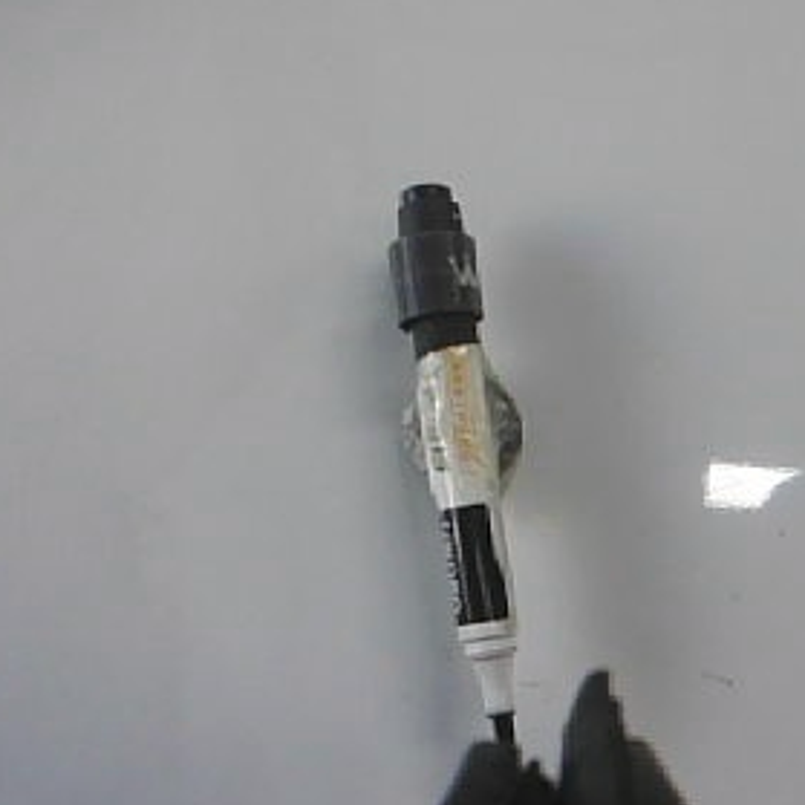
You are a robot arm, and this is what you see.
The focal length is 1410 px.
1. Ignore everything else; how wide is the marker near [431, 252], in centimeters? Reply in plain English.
Around 1.7 cm across.
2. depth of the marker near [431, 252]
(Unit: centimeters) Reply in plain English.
Close to 33.9 cm.
